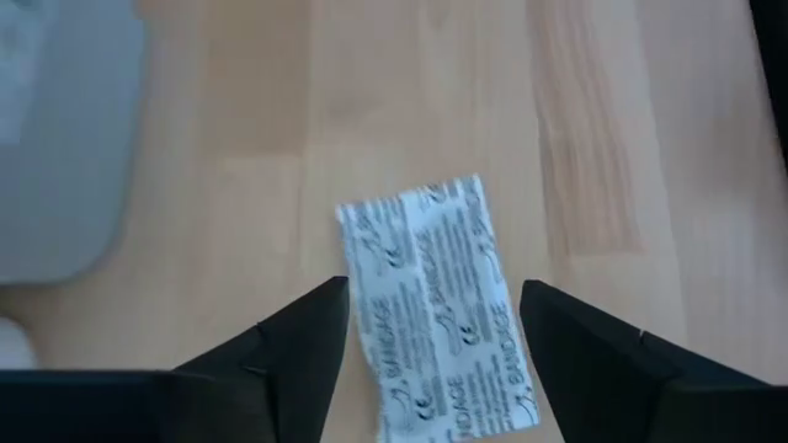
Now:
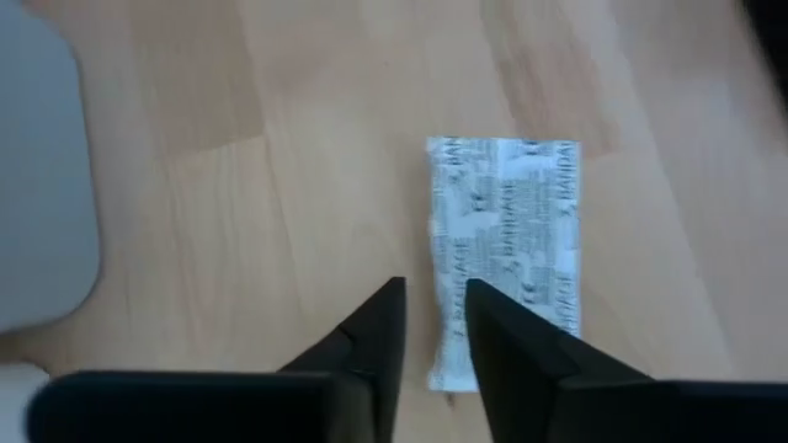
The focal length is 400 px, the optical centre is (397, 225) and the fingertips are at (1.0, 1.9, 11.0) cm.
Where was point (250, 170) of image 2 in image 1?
[279, 186]
